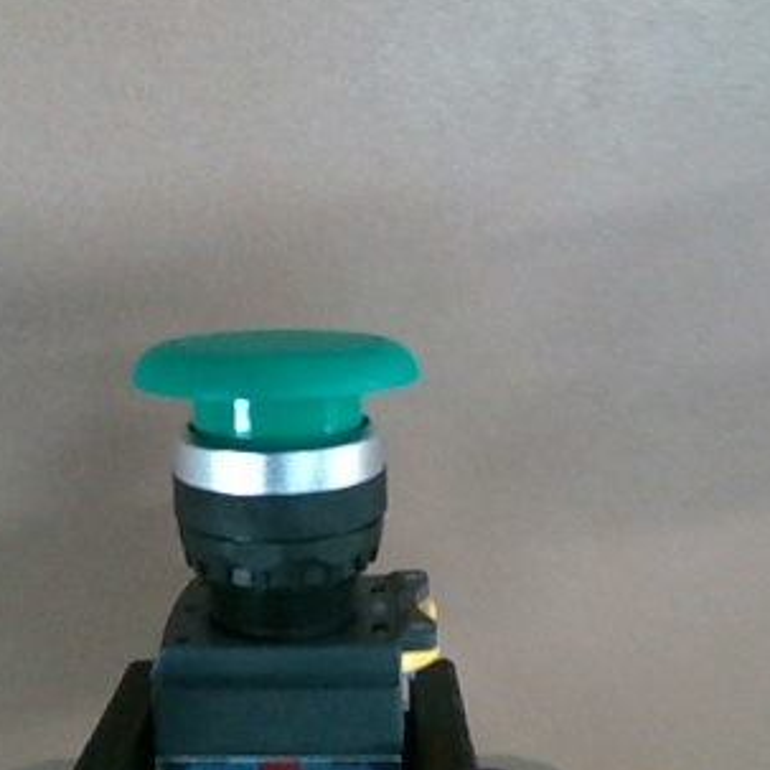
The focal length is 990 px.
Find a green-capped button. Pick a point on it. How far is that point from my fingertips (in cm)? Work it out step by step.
Where the fingertips would meet: at (289, 710), depth ≈ 16.4 cm
Green-capped button: at (260, 387), depth ≈ 12.9 cm
Forward = object depth − fingertip depth = 12.9 − 16.4 = -3.5 cm
Right of the fingertips ≈ -0.1 cm
Down from the fingertips ≈ -5.5 cm
Distance = √(forward² + right² + down²) = √((-3.5)² + (-0.1)² + (-5.5)²) = 6.5 cm
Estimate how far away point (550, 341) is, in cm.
24.2
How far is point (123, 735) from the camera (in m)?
0.13
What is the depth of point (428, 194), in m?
0.23
